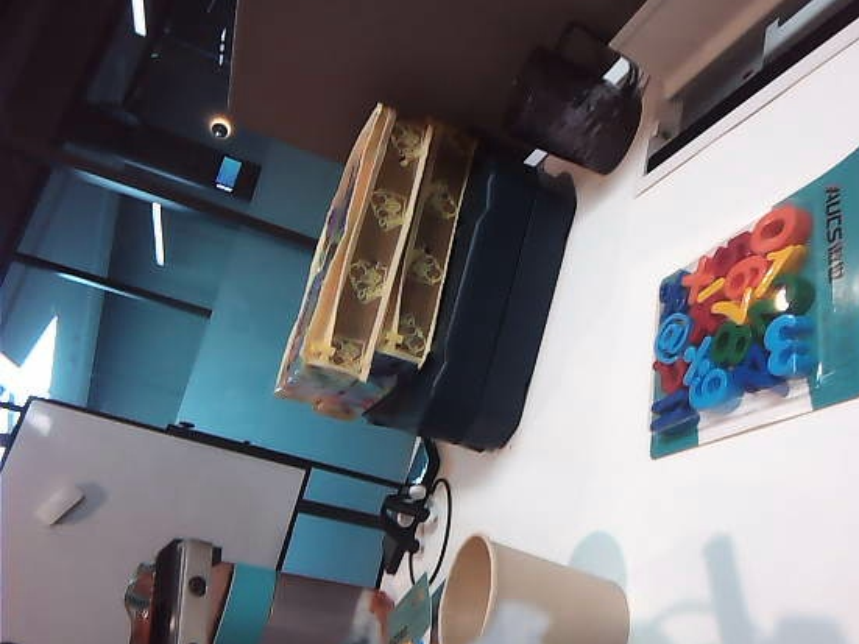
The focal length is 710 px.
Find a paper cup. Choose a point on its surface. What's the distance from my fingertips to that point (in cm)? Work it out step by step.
Where the fingertips would meet: pixel (441, 635), depth ≈ 9.6 cm
Paper cup: pixel (583, 604), depth ≈ 40.2 cm
Forward = object depth - fingertip depth = 40.2 - 9.6 = 30.6 cm
Right of the fingertips ≈ 5.2 cm
Down from the fingertips ≈ 10.2 cm
Distance = √(forward² + right² + down²) = √(30.6² + 5.2² + 10.2²) = 32.7 cm
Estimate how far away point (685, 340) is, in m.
0.424
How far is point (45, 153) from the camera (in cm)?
315.0
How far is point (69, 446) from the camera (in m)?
1.980
